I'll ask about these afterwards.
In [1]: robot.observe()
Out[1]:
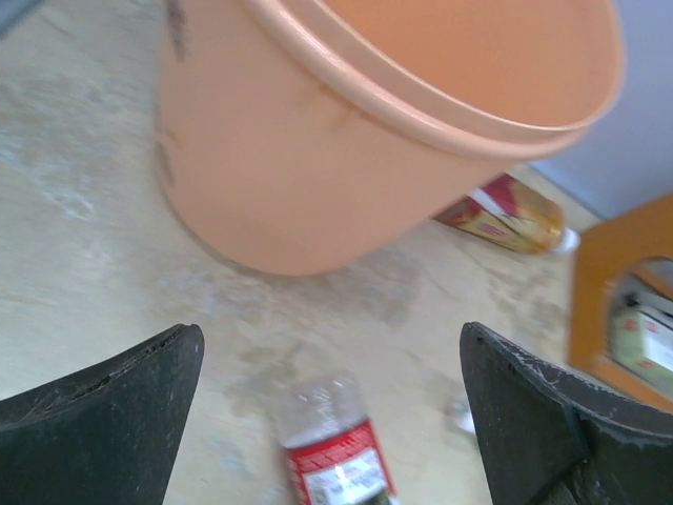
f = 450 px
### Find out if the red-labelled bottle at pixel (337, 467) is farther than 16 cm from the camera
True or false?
True

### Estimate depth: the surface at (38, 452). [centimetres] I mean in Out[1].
~7 cm

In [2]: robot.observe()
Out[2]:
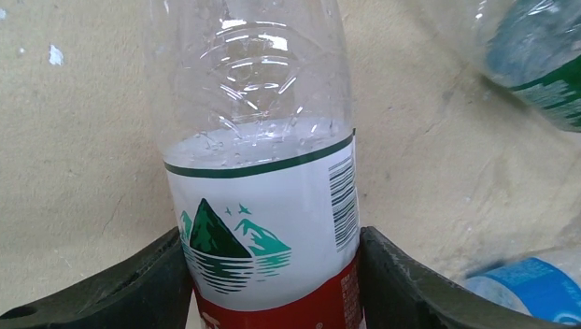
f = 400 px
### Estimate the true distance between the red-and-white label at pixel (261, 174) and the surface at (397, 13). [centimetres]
~14 cm

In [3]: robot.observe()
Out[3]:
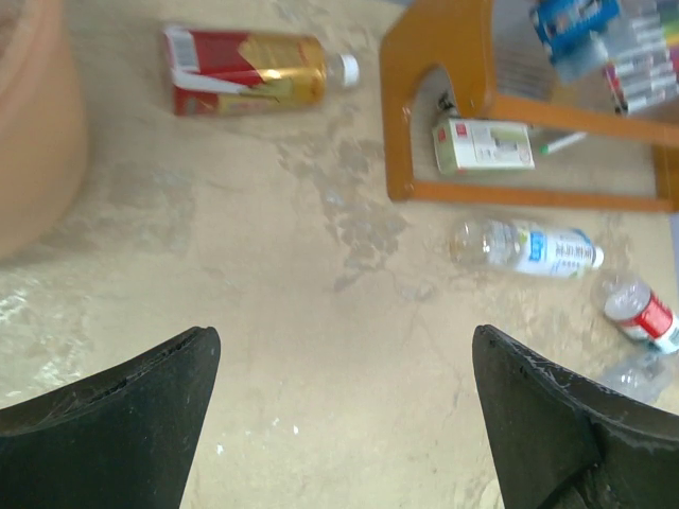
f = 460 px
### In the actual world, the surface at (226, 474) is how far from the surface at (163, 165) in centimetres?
~29 cm

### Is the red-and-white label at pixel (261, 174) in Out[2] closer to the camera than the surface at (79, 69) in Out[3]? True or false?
True

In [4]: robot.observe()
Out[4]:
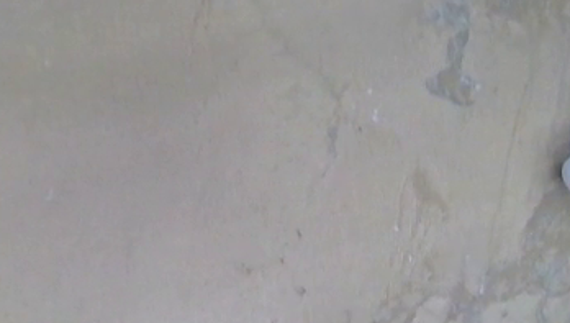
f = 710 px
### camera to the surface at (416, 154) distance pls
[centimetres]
~41 cm

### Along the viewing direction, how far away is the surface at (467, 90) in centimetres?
~43 cm

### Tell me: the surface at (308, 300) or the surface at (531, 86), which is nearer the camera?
The surface at (308, 300)

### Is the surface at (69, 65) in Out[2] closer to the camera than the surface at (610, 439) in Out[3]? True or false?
False

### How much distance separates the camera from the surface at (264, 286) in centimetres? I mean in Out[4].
~36 cm

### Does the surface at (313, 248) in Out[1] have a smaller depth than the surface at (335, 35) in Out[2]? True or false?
False

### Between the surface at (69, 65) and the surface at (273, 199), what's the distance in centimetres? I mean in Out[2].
~11 cm

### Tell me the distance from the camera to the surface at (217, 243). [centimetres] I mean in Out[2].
~10 cm

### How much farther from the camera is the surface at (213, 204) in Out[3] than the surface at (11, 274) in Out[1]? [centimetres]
14 cm

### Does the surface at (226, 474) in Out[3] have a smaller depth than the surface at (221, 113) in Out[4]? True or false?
False

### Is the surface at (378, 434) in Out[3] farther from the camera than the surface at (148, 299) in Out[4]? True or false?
True

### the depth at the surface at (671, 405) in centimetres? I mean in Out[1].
~52 cm

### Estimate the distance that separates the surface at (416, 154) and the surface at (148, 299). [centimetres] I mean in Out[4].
~17 cm

